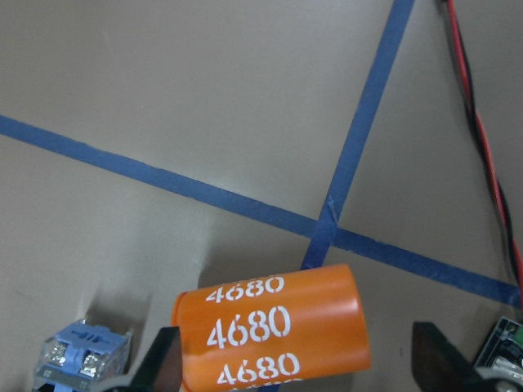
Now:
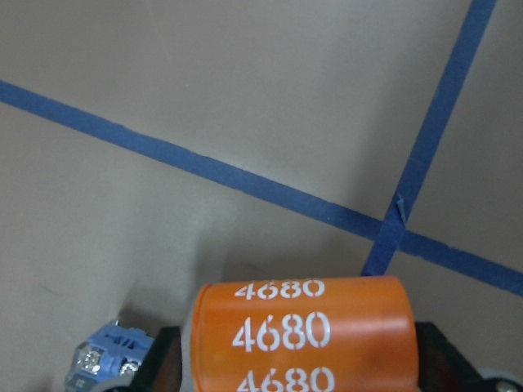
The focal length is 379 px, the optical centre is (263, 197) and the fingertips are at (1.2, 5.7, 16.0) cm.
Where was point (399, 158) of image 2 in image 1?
[329, 165]
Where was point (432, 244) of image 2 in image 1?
[361, 239]
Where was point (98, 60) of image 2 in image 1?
[61, 86]
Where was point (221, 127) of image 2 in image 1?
[174, 143]
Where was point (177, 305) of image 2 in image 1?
[139, 303]
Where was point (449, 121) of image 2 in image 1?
[370, 130]
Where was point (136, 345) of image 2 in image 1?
[99, 339]
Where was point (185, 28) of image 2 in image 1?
[140, 58]
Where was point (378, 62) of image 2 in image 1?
[308, 82]
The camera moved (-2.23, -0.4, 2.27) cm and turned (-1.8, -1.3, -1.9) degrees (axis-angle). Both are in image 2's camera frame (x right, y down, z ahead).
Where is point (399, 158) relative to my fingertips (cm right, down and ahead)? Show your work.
Same point in image 1: (329, 165)
Lens distortion: small
Corrected for the turn = (329, 165) rotated by (1.8, 1.3, 1.9) degrees = (339, 155)
Parallax in x = 339 - 399 = -60 px
Pixels from centre = 339 - 263 = 76 px
Depth = (focal length · move right - pixels from centre · move ahead) / parallax = (379 · (-2.23) - 76 · 2.27) / (-60) = (-845.17 - 172.52) / (-60) = -1017.69 / (-60) = 17.0 cm
Right of the camera = (x - centre x) · depth / focal length = (399 - 263) · 17.0 / 379 = 6.1 cm
Down from the camera = (y - centre y) · depth / focal length = (158 - 197) · 17.0 / 379 = -1.7 cm
Offset = (right, down, depth) - fingertips = (6.1, -1.7, 17.0) - (1.2, 5.7, 16.0) = (4.9, -7.4, 1.0) cm
Between the fingers? no
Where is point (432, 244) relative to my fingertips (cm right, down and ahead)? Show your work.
Same point in image 1: (361, 239)
Lens distortion: small
Corrected for the turn = (361, 239) rotated by (1.8, 1.3, 1.9) degrees = (369, 231)
Parallax in x = 369 - 432 = -63 px
Pixels from centre = 369 - 263 = 106 px
Depth = (focal length · move right - pixels from centre · move ahead) / parallax = (379 · (-2.23) - 106 · 2.27) / (-63) = (-845.17 - 240.62) / (-63) = -1085.79 / (-63) = 17.2 cm
Right of the camera = (x - centre x) · depth / focal length = (432 - 263) · 17.2 / 379 = 7.7 cm
Down from the camera = (y - centre y) · depth / focal length = (244 - 197) · 17.2 / 379 = 2.1 cm
Offset = (right, down, depth) - fingertips = (7.7, 2.1, 17.2) - (1.2, 5.7, 16.0) = (6.5, -3.6, 1.2) cm
Between the fingers? no
